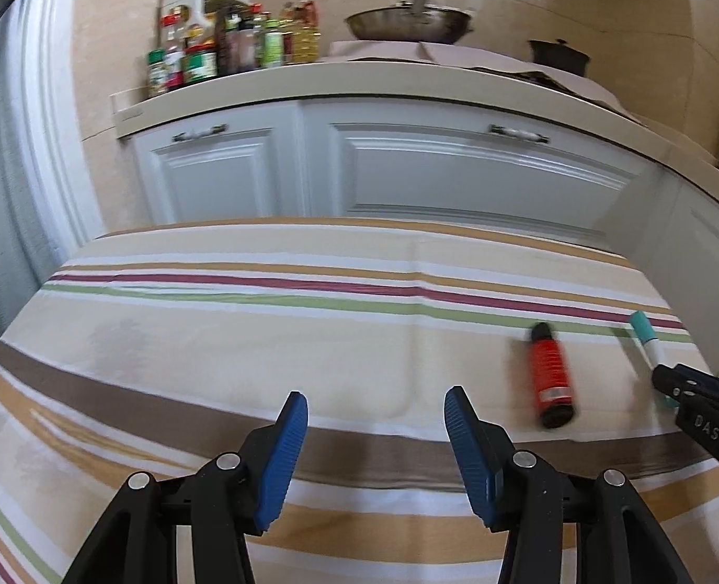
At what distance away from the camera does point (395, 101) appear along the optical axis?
48.3 cm

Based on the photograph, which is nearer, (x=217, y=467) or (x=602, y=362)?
(x=217, y=467)

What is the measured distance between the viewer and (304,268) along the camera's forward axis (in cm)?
26.7

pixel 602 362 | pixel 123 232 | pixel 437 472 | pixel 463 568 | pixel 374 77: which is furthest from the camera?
pixel 374 77

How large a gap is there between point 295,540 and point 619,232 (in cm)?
85.4

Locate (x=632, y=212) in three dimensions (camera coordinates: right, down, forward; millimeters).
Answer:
(644, -210, 541)

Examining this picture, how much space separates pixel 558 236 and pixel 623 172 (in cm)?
22.9

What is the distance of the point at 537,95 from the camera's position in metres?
0.43

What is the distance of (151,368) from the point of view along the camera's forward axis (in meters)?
0.18

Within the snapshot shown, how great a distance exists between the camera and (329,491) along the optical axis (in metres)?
0.13

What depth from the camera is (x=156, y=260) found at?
0.29 m

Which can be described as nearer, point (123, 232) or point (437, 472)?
point (437, 472)

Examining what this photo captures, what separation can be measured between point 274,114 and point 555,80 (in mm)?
538

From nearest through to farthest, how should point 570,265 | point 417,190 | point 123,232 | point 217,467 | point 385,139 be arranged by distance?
point 217,467 → point 570,265 → point 123,232 → point 385,139 → point 417,190

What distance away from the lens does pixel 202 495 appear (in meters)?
0.06

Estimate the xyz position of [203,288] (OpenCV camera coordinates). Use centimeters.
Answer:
(-13.2, -0.5, 24.9)

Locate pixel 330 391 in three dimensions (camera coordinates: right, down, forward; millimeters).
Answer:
(-16, 55, 172)

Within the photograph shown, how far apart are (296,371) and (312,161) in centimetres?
48.9

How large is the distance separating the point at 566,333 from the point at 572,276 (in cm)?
9.1

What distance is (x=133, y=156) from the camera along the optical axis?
53.5 cm

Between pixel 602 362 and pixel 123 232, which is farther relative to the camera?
pixel 123 232

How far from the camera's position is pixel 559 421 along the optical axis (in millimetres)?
140

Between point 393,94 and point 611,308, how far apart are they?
1.523 feet
